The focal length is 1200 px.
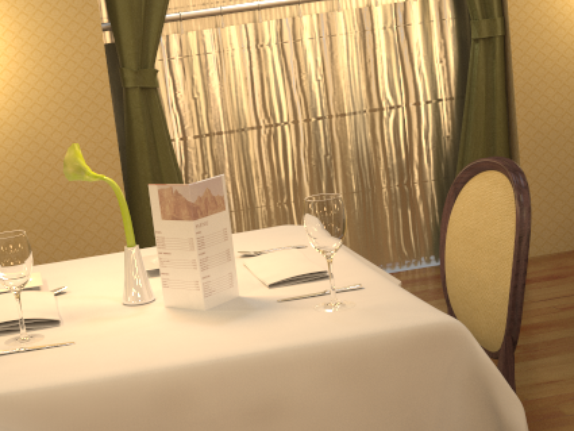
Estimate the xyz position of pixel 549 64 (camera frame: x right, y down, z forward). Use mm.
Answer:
(1188, -693, 5688)

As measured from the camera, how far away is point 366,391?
7.54 ft

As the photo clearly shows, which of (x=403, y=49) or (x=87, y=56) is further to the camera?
(x=403, y=49)

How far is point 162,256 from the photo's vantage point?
8.50ft

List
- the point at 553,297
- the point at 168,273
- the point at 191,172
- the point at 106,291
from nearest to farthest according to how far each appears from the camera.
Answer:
the point at 168,273 < the point at 106,291 < the point at 553,297 < the point at 191,172

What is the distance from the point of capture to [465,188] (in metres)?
2.99

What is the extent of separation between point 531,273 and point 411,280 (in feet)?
1.73

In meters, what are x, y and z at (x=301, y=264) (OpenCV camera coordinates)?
(0.03, 0.11, 2.79)

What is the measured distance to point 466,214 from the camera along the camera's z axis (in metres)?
2.94

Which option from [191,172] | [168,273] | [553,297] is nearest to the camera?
[168,273]

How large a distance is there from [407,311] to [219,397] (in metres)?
0.42

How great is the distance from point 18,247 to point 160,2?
118 inches

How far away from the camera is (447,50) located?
227 inches

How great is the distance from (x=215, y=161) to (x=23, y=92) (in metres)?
0.97

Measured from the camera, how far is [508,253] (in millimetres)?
2722

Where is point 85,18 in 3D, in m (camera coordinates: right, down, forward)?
(-0.87, -0.86, 5.14)

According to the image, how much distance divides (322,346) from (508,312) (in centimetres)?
61

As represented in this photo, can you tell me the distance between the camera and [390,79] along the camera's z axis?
5711mm

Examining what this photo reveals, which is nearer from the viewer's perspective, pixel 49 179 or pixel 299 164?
pixel 49 179

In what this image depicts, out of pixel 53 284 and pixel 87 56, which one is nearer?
pixel 53 284

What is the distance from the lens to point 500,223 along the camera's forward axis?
9.09ft

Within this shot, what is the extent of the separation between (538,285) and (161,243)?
10.0ft

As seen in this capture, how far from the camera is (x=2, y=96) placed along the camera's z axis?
5101 mm
